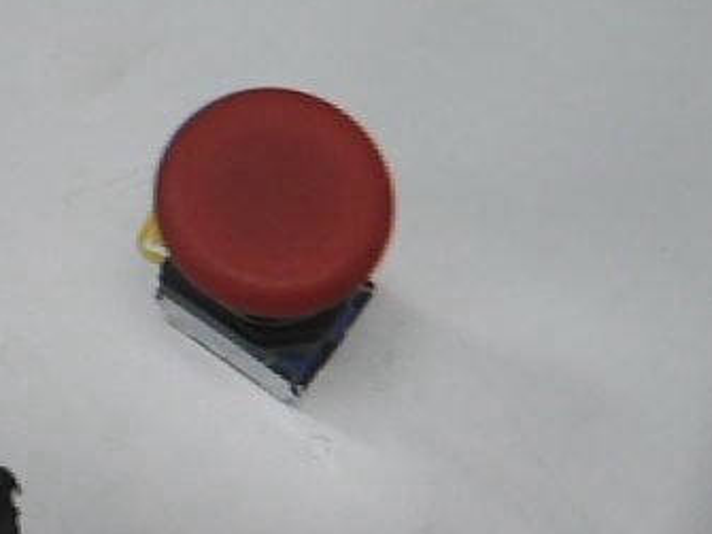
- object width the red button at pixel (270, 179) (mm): 37
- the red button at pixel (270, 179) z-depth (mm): 165
